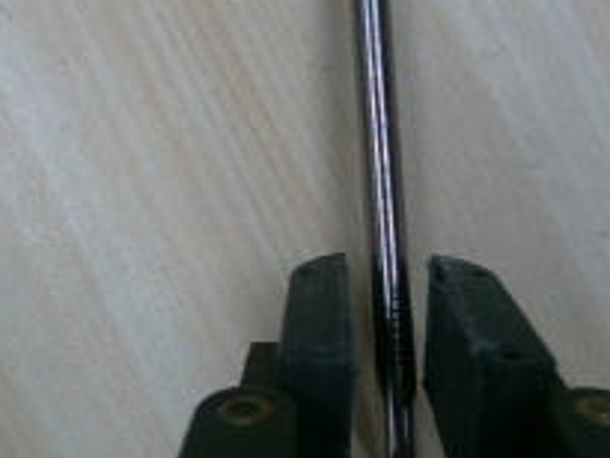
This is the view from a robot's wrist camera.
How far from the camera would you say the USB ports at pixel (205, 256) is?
No USB ports in view, so I can't say.
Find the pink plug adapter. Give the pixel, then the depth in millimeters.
I don't see the pink plug adapter anywhere in the frame.
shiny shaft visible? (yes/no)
Yes.
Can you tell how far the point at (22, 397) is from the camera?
Depth: 118 mm.
